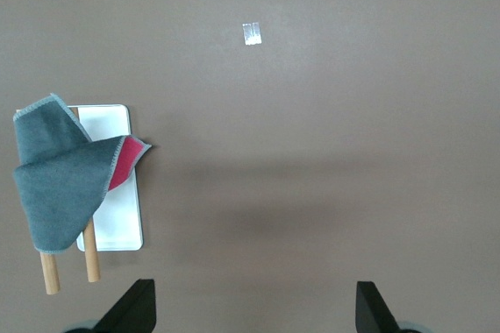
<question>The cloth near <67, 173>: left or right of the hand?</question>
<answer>Left.</answer>
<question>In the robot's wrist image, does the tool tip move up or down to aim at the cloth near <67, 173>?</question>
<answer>Up.</answer>
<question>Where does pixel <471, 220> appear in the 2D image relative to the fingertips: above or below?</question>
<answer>Above.</answer>
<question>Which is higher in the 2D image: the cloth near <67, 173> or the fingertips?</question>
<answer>The cloth near <67, 173>.</answer>
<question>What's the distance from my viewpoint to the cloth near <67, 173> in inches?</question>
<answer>Roughly 15.8 inches.</answer>
